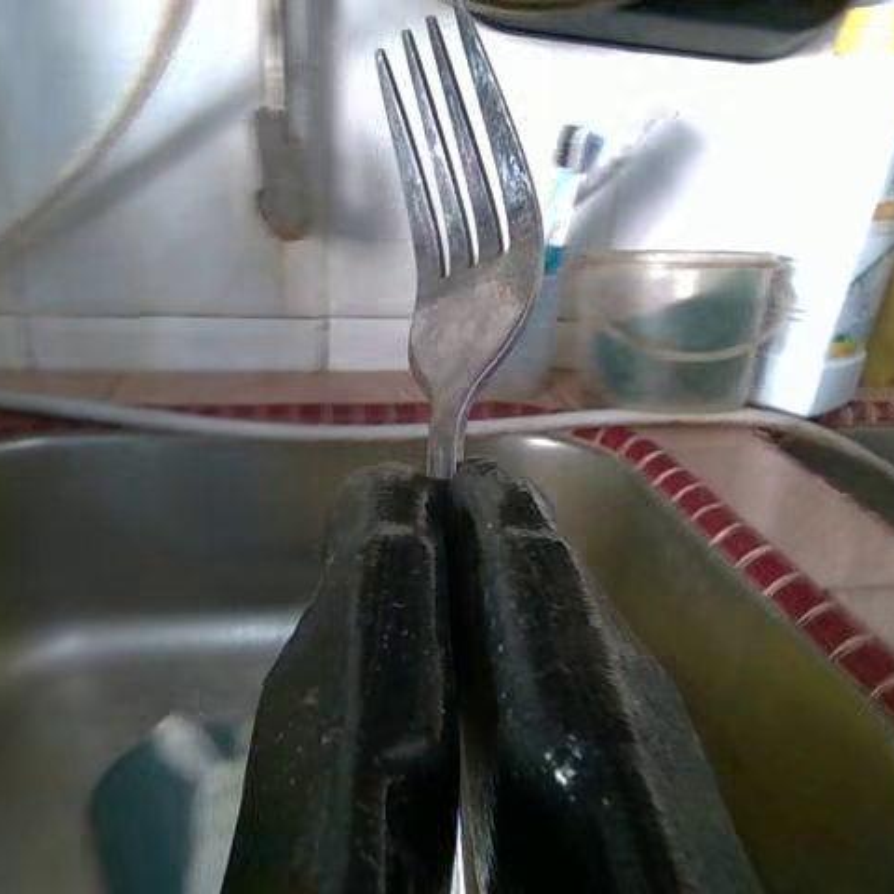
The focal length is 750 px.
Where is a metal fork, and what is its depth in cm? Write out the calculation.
Position in the image: (479, 270)
Endpoints: (414, 244), (541, 230)
Apparent size = √((541 − 414)² + (244 − 230)²) = 128 px
True size ≈ 2.1 cm
Distance from the camera = focal length × true size ÷ apparent size = 750 × 2.1 ÷ 128 = 12.3 cm
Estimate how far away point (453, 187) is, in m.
0.122
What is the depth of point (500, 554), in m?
0.073
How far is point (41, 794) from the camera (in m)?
0.380
